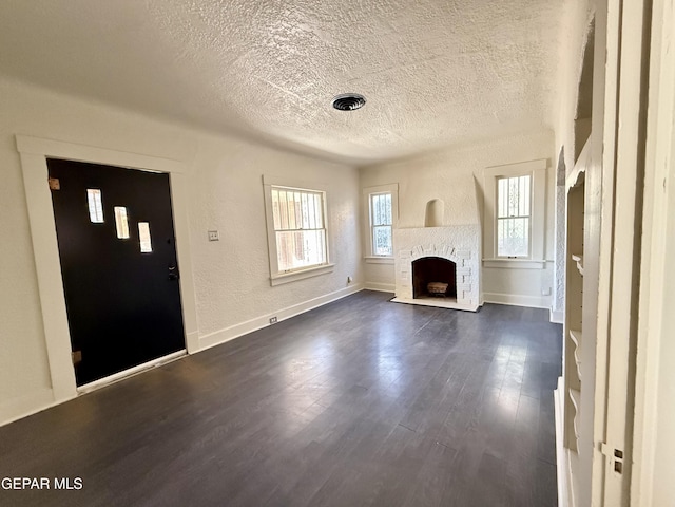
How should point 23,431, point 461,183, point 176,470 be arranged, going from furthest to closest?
point 461,183 > point 23,431 > point 176,470

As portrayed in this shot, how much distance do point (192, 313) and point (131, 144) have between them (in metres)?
1.77

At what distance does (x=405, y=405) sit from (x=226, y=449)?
4.02 ft

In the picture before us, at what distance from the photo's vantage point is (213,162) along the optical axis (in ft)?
10.9

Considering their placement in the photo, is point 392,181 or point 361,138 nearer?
point 361,138

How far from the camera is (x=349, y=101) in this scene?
8.49 feet

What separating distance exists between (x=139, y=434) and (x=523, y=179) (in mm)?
5134

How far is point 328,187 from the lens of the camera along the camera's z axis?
4.95m

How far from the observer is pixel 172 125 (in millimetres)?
2947

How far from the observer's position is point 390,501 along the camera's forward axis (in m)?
1.37

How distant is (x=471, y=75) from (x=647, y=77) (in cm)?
220

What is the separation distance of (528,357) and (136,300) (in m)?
3.77

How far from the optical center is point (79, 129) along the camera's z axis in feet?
7.82

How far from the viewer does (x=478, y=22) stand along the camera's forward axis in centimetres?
167

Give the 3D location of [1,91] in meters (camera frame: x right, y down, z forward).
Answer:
(-2.38, -1.15, 2.03)

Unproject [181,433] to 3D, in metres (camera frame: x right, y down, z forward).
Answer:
(-1.03, 1.19, 1.89)

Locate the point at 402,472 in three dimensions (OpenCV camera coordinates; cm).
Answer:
(35, 117, 152)

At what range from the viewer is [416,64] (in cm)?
206

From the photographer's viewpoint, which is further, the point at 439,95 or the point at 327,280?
the point at 327,280

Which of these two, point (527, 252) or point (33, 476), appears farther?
point (527, 252)

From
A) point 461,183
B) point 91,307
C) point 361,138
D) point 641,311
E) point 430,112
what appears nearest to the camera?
point 641,311

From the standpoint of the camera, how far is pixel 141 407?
2.20 metres

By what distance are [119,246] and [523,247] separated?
5037 mm
